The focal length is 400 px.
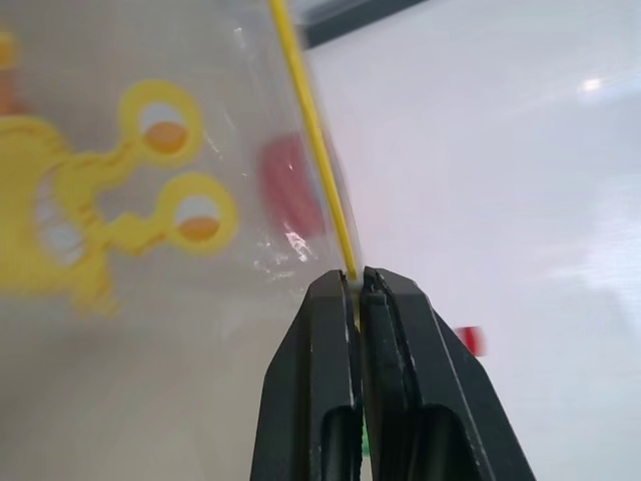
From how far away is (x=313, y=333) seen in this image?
0.224 feet

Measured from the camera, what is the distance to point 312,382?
0.060 m

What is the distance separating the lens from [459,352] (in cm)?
6.4

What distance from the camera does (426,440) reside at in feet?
0.198

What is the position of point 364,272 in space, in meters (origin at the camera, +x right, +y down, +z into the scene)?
(0.012, 0.007, 0.093)

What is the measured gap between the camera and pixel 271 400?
61mm

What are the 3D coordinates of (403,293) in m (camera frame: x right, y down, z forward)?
(0.017, 0.010, 0.075)

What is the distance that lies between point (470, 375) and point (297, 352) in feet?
0.091

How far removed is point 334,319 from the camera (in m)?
0.072

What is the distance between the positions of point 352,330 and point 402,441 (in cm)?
2.0

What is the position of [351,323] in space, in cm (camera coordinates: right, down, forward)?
(0.7, 1.5, 7.3)

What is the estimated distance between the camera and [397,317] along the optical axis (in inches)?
2.84

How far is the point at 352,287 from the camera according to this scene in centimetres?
9.0

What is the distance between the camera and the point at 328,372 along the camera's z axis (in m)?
0.061
